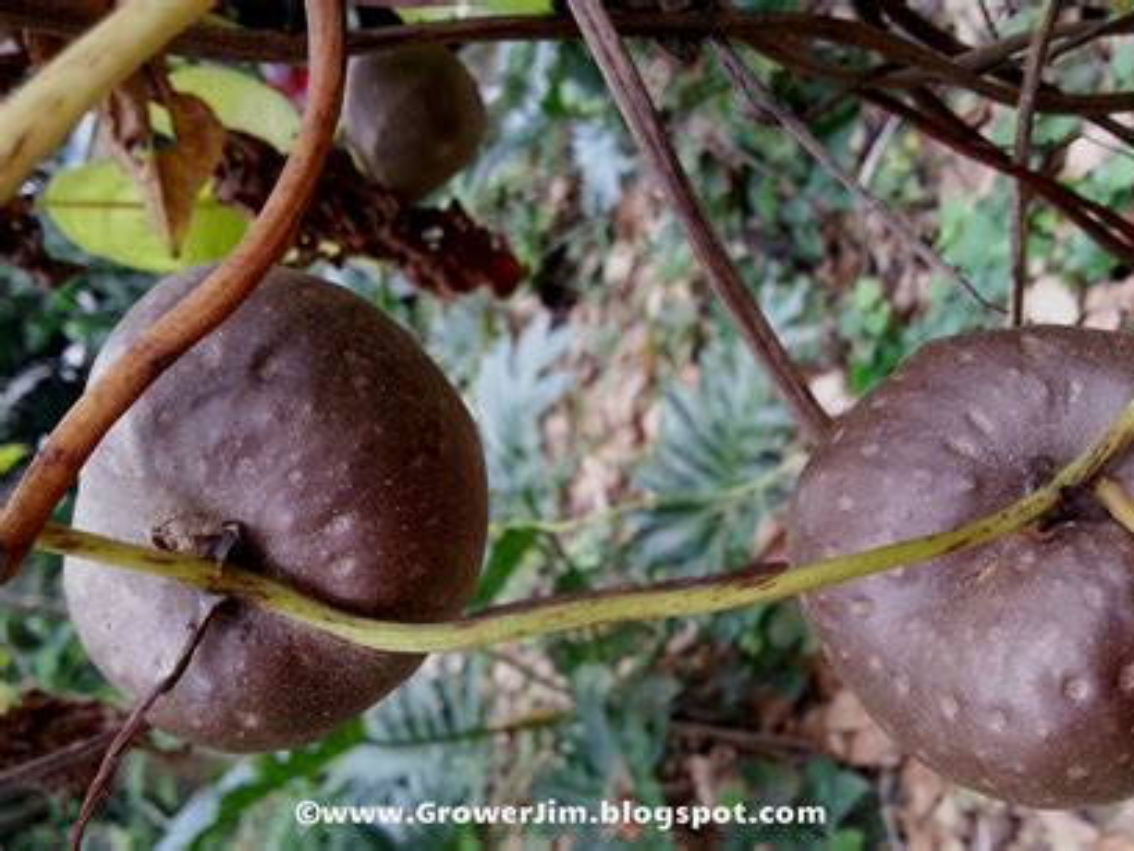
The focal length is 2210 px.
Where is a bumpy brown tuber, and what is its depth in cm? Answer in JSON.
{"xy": [286, 503], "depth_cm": 42.7}
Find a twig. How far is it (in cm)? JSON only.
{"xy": [838, 170], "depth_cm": 51.7}
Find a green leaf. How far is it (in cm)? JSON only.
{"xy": [128, 223], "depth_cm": 66.2}
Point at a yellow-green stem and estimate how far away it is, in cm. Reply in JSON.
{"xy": [536, 608], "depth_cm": 36.8}
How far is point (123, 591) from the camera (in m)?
0.44
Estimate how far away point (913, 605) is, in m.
0.40
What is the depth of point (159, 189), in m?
0.52
